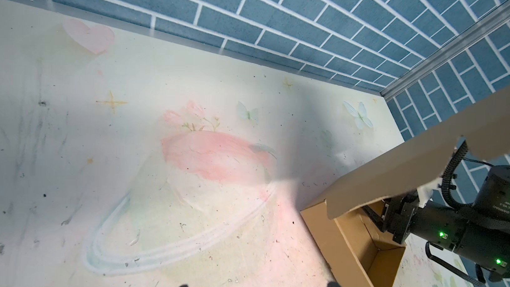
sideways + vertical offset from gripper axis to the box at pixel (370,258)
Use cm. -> right: 20.7 centimetres / down: 22.7 centimetres
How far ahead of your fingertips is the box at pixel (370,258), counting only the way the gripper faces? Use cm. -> 21.2 centimetres
